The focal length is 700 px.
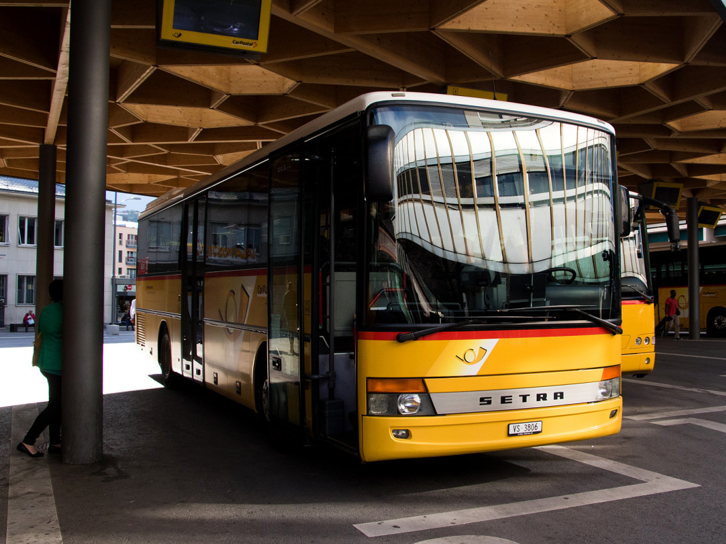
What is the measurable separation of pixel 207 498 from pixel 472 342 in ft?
8.34

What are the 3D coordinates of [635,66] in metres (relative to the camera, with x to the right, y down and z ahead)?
(5.16, -3.90, 13.16)

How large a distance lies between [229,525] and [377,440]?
48.8 inches

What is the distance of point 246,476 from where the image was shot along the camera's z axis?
256 inches

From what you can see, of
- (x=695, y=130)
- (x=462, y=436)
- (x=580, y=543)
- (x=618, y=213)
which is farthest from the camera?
(x=695, y=130)

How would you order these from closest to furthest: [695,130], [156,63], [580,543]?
[580,543], [156,63], [695,130]

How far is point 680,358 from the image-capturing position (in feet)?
56.5

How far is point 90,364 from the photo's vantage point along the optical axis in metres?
7.10

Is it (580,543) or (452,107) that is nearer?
(580,543)

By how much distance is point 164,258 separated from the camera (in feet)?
39.8

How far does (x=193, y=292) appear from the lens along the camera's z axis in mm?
10367

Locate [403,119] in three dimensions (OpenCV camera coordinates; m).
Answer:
(0.33, -1.22, 5.61)

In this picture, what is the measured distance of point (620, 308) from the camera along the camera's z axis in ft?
20.9

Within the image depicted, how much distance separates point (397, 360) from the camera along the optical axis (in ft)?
17.7

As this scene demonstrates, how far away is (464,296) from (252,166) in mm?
3672

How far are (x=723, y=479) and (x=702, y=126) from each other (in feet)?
41.2

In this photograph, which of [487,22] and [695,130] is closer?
[487,22]

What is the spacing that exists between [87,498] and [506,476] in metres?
3.64

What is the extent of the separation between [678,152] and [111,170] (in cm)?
1803

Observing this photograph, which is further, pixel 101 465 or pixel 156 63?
pixel 156 63

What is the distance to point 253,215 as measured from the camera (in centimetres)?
809

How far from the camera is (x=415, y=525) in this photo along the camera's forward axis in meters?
5.00

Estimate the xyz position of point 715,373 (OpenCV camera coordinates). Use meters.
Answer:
(7.14, 2.06, 14.06)
